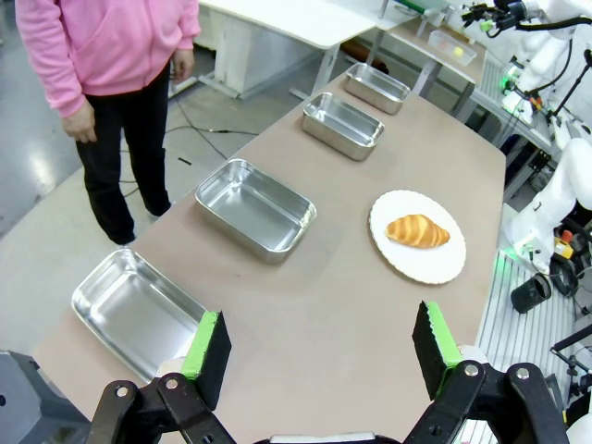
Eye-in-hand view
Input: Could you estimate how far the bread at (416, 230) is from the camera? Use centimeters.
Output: Its depth is about 61.1 cm.
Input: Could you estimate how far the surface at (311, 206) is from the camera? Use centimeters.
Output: Its depth is about 56.8 cm.
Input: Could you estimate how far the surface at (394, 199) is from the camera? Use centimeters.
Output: Its depth is about 68.7 cm.
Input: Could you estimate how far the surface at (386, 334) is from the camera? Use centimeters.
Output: Its depth is about 52.1 cm.
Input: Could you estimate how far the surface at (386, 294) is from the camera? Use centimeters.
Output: Its depth is about 56.3 cm.
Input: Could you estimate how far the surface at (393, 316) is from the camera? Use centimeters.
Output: Its depth is about 54.2 cm.
